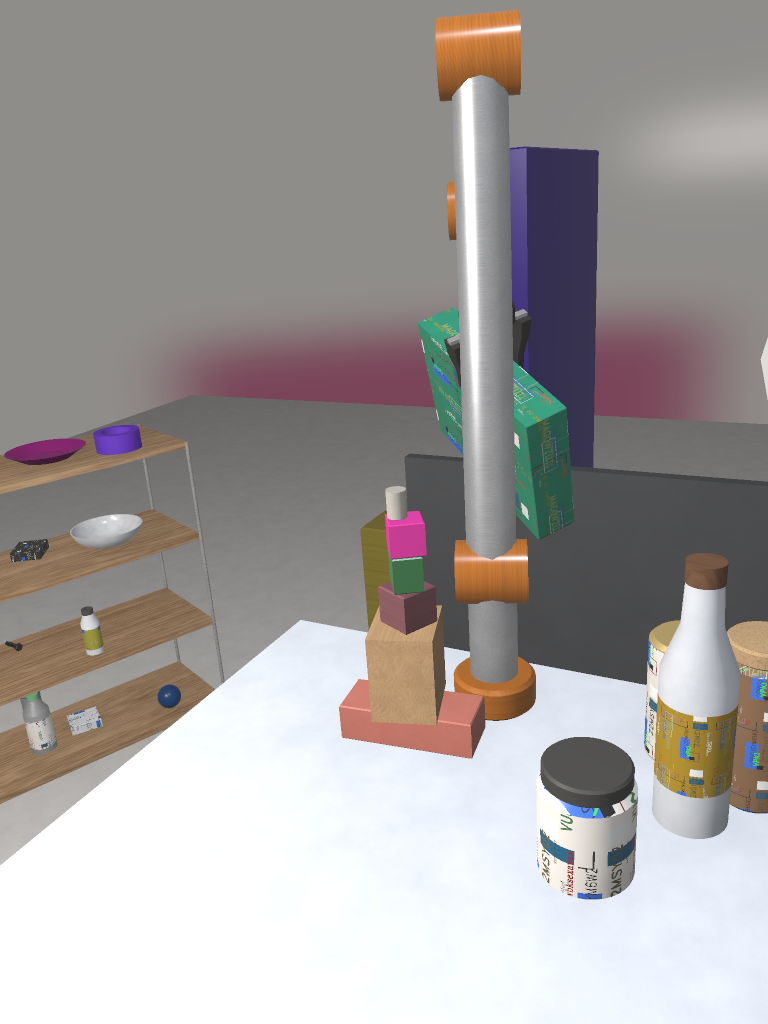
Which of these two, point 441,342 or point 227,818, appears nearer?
point 227,818

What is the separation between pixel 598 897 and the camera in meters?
0.627

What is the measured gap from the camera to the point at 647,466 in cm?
426.9

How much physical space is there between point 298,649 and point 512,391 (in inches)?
16.69

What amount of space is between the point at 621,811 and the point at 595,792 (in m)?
0.027

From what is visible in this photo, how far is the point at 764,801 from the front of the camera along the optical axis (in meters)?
0.697

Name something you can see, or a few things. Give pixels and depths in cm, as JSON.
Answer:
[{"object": "jar", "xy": [586, 818], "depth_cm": 60.3}, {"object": "block", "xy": [406, 672], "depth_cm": 77.9}]

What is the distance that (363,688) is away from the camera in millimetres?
861

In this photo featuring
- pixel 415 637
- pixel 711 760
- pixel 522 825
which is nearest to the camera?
pixel 711 760

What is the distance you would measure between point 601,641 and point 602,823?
28.07 inches

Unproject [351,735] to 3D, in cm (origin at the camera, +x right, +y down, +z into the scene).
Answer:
(-3.2, 22.1, 84.2)

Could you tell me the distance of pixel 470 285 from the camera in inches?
29.86

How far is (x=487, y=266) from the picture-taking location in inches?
29.51

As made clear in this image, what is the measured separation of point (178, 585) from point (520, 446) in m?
2.460

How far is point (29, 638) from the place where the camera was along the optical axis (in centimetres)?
235.7

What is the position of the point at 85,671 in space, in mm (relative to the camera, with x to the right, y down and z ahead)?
(-765, 409, 2186)

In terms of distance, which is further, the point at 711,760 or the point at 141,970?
the point at 711,760

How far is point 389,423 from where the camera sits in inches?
214.04
